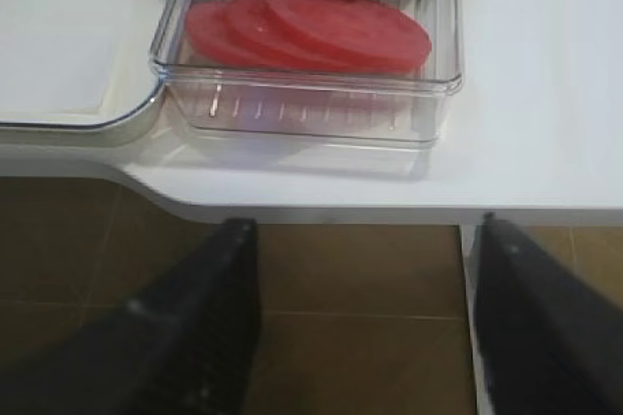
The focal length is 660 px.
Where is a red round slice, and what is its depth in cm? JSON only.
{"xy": [361, 32], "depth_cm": 31.6}
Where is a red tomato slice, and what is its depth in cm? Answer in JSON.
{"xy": [206, 27], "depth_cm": 30.0}
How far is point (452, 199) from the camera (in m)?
0.303
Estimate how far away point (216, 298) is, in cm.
9.3
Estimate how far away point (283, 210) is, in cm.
30.2
